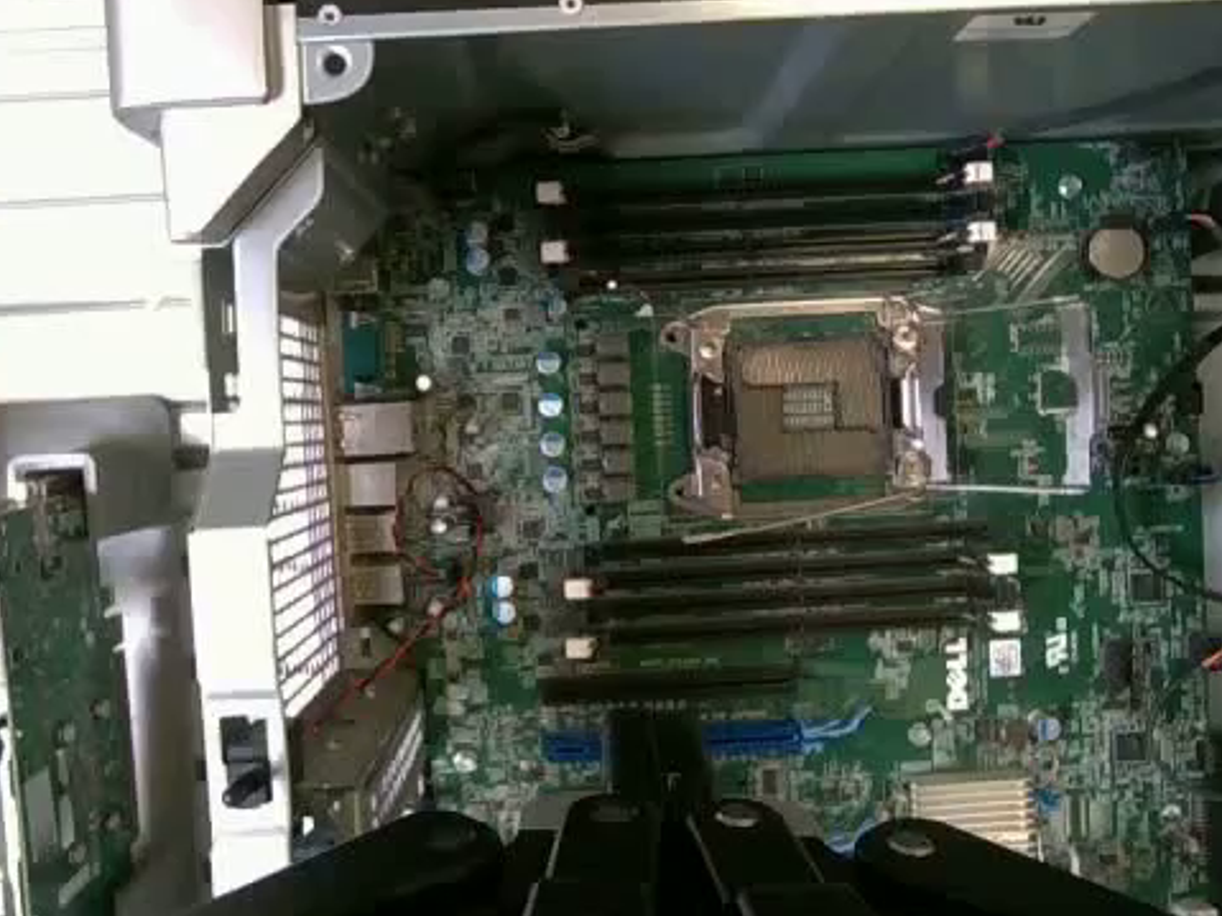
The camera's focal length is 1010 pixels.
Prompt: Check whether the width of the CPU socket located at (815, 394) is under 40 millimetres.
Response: no

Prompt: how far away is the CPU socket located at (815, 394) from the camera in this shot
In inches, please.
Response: Close to 14.1 inches.

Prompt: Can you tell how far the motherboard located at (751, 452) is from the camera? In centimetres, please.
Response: Estimated at 35.9 centimetres.

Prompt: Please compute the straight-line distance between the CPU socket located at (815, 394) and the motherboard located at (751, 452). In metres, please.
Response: Approximately 0.031 metres.

